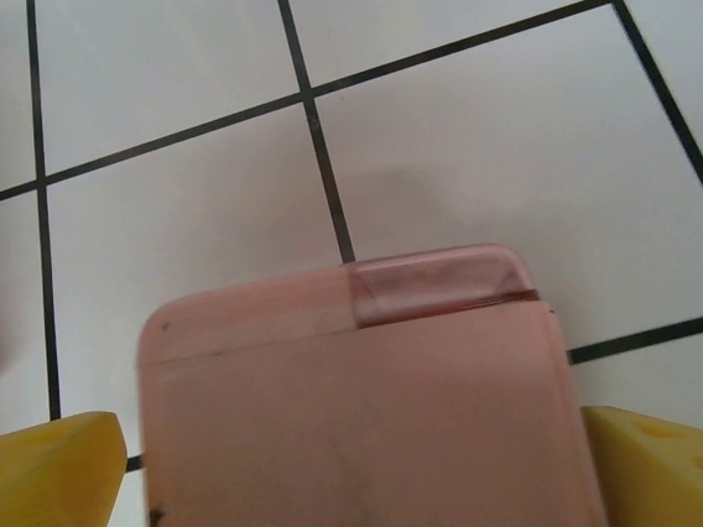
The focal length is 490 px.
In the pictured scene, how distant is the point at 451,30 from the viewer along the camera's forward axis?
0.157 m

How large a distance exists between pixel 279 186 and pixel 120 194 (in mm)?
56

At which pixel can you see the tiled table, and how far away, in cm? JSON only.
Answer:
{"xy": [459, 115], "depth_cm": 15.0}

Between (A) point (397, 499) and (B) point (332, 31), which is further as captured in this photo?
(B) point (332, 31)

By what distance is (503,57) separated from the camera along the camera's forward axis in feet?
0.499

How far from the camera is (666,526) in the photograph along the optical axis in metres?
0.070

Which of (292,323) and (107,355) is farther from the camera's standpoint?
(107,355)

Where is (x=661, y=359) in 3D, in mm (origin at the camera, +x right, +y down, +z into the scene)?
(78, 24, 126)

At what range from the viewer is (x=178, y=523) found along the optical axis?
0.256ft

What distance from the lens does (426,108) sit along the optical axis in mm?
152

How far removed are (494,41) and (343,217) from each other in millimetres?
74

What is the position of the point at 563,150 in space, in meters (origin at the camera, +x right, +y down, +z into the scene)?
(0.061, -0.033, 0.142)

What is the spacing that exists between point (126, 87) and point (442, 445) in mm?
164

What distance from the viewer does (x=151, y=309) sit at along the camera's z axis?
0.493 ft

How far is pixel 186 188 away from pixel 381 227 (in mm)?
66

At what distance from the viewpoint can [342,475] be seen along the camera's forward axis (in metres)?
0.076

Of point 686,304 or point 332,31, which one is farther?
point 332,31

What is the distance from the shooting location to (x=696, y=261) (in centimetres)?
13.0
